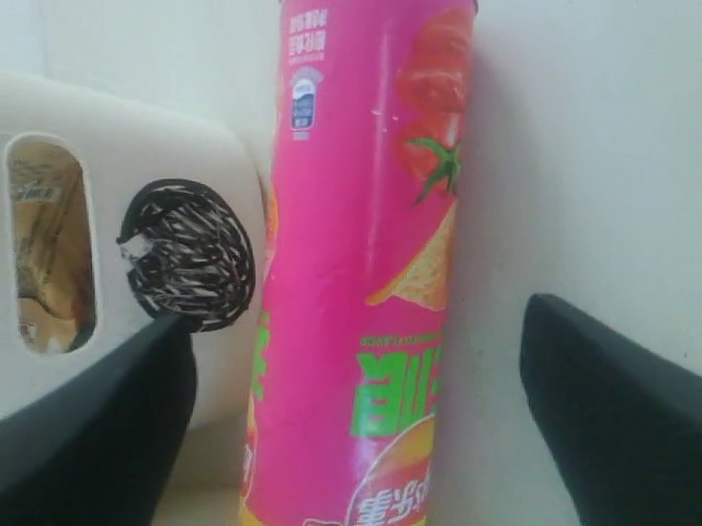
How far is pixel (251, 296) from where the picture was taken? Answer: approximately 225 millimeters
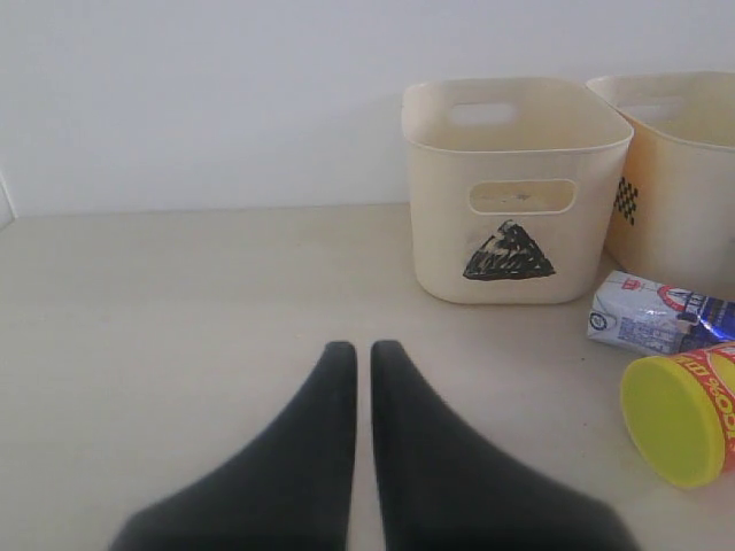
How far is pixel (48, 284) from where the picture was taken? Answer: approximately 540 millimeters
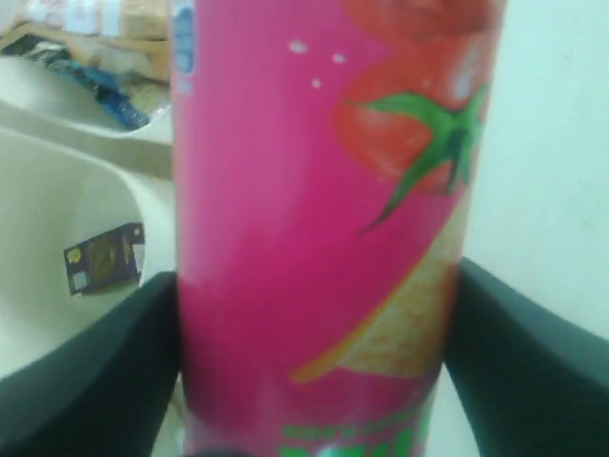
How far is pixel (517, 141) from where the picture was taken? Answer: approximately 303 millimeters
